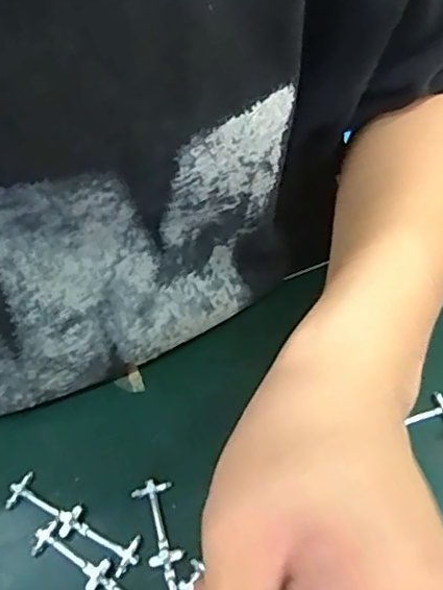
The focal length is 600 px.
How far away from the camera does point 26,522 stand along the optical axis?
0.960 ft

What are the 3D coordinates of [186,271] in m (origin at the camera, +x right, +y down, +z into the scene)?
(-0.019, -0.013, 0.325)

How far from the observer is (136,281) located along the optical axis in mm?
309

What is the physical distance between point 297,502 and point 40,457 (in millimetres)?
184

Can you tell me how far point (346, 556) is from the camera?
15.2 centimetres

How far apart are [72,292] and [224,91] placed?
0.117m

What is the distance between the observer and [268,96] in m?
0.250

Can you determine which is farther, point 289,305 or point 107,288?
point 289,305

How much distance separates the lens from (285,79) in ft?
0.822

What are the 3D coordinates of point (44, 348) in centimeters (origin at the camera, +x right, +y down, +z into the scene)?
(-8.2, 2.5, 27.8)

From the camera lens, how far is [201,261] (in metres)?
0.332

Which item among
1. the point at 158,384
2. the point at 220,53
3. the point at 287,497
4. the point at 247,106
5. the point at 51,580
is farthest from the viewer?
the point at 158,384

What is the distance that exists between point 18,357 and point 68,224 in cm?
6.4

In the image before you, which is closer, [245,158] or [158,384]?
[245,158]

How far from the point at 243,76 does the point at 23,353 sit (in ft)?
0.507

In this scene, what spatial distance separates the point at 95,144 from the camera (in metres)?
0.225

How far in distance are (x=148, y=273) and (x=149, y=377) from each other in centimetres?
6.1

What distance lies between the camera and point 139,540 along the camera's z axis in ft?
0.936

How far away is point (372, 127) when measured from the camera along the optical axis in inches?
12.76

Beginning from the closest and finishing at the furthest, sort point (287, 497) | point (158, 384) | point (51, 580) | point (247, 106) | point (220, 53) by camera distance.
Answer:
point (287, 497)
point (220, 53)
point (247, 106)
point (51, 580)
point (158, 384)

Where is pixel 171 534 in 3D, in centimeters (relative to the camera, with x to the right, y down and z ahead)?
(-2.4, 11.1, 28.7)

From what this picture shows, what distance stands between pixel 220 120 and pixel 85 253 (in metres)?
0.093

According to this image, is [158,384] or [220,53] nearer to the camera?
[220,53]
